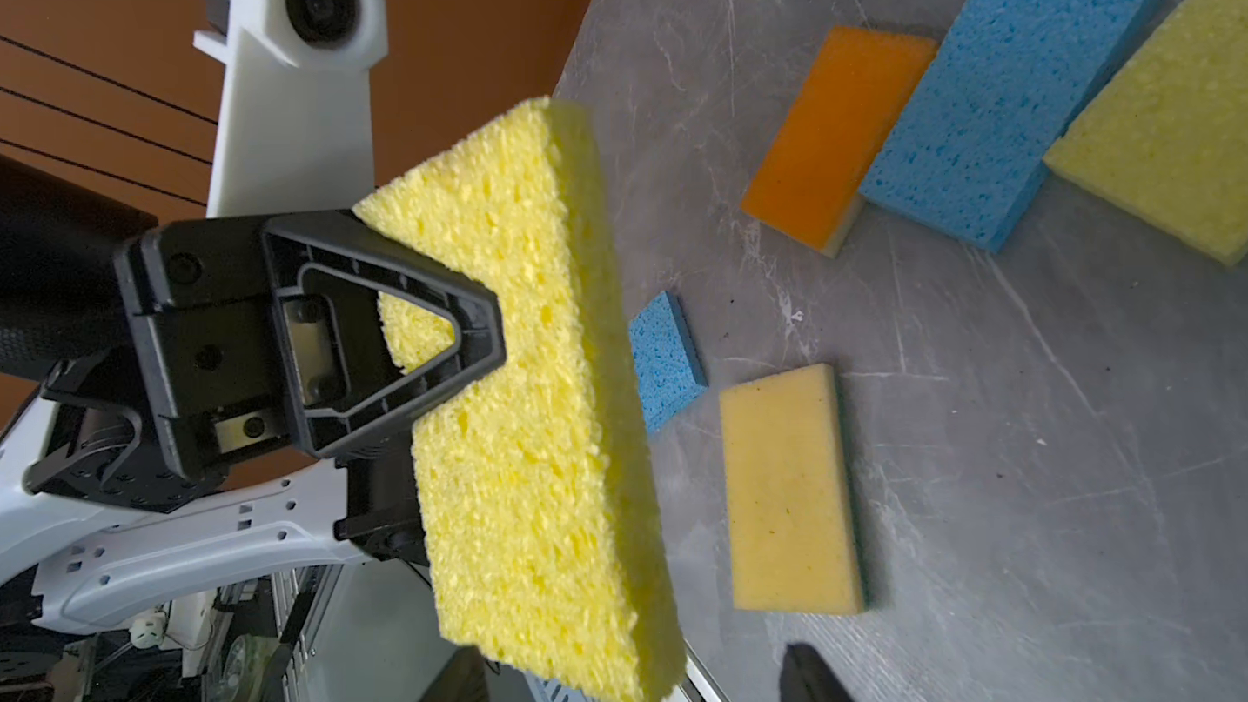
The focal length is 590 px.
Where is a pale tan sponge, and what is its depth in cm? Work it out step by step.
Pixel: (782, 440)
Edge pixels: (727, 502), (848, 487)
Apparent size = √((848 − 727)² + (502 − 487)²) = 122 px
True size ≈ 6.8 cm
Distance from the camera = focal length × true size / apparent size = 590 × 6.8 / 122 = 32.9 cm
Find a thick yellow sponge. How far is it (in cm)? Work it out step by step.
Pixel: (533, 458)
Edge pixels: (468, 138), (569, 685)
Apparent size = √((569 − 468)² + (685 − 138)²) = 556 px
True size ≈ 12.0 cm
Distance from the camera = focal length × true size / apparent size = 590 × 12.0 / 556 = 12.7 cm
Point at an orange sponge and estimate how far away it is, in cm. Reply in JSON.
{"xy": [869, 67], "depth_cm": 32.5}
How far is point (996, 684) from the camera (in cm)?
24.5
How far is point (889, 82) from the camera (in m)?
0.316
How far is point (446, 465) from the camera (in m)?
0.158
